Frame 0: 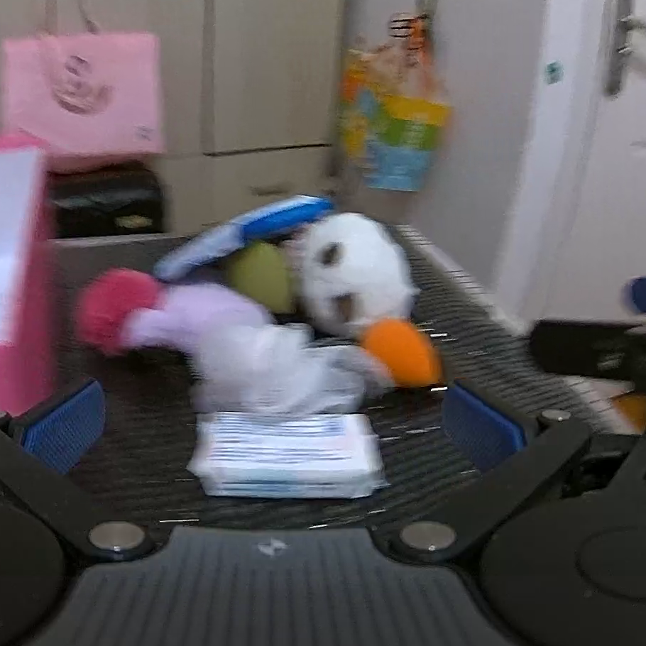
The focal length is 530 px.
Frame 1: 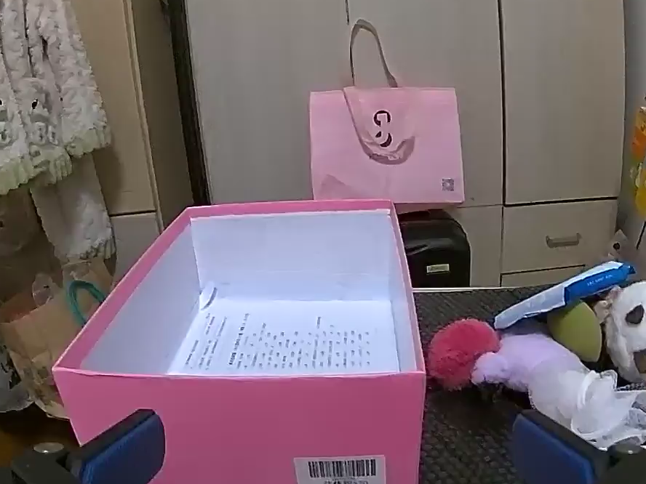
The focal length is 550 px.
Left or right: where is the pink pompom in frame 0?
left
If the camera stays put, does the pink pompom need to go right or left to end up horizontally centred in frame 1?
left
